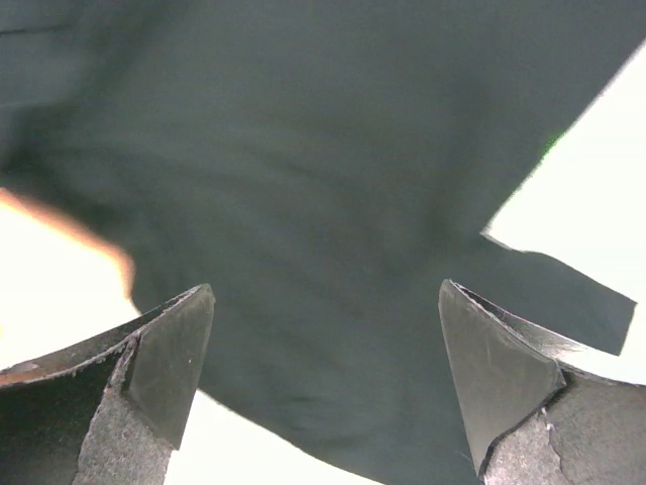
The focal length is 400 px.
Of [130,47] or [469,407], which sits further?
[130,47]

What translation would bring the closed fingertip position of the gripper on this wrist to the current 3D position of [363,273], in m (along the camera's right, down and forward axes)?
(0.028, 0.003, 0.146)

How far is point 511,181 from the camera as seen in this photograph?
265 millimetres

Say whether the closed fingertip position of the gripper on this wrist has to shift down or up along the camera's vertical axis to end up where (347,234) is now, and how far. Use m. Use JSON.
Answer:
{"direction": "up", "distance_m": 0.025}

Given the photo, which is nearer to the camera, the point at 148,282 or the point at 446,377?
the point at 446,377

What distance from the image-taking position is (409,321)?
29.0 centimetres

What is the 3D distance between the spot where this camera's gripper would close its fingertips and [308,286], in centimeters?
15.8

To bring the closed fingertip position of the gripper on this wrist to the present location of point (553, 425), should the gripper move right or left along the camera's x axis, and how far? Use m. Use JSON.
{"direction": "right", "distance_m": 0.044}

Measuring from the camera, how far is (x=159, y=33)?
0.316 meters

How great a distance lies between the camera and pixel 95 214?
0.310 meters

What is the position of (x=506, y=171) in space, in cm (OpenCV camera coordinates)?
(12.0, -4.9, 26.5)

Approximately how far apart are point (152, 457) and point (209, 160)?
0.252 m

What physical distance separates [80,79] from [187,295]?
0.303 metres

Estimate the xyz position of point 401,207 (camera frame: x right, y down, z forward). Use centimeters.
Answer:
(5.2, -2.6, 28.5)

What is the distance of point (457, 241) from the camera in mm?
277

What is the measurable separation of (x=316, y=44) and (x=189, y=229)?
17.2cm

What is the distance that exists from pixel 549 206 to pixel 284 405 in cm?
24.6

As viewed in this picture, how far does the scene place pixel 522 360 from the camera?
85mm

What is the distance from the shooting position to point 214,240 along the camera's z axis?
318 mm

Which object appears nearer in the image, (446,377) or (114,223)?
(446,377)

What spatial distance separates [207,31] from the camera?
12.07 inches

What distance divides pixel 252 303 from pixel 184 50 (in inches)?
8.24

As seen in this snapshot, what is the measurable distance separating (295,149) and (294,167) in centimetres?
1.4

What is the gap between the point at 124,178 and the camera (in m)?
0.320

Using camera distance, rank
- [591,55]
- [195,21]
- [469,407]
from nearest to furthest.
[469,407]
[591,55]
[195,21]

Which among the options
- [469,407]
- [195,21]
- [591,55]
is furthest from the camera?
[195,21]

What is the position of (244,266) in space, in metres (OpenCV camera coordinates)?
(-0.067, 0.018, 0.315)
